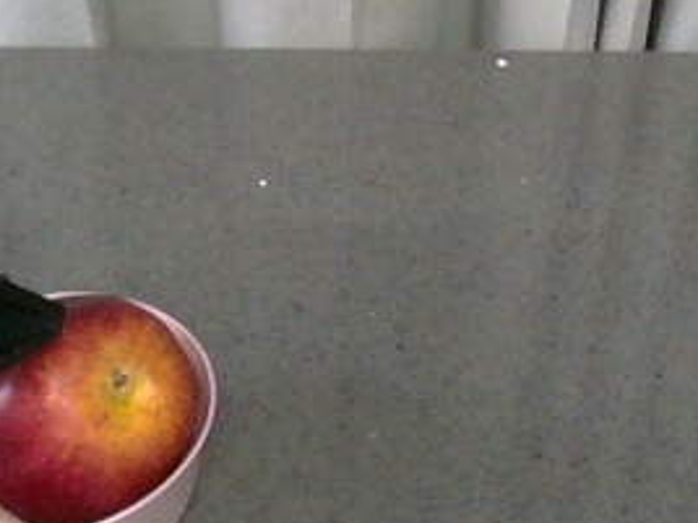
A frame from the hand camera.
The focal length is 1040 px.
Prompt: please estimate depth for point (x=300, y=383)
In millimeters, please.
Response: I'd estimate 446 mm.

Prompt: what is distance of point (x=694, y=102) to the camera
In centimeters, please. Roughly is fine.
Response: That's 67 cm.

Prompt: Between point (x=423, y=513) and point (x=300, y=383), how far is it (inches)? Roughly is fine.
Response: That's roughly 3 in.

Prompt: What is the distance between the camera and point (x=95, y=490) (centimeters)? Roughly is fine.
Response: Roughly 35 cm from the viewpoint.

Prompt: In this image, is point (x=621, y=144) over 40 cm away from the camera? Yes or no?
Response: yes

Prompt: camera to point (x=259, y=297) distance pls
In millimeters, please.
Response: Estimated at 493 mm.

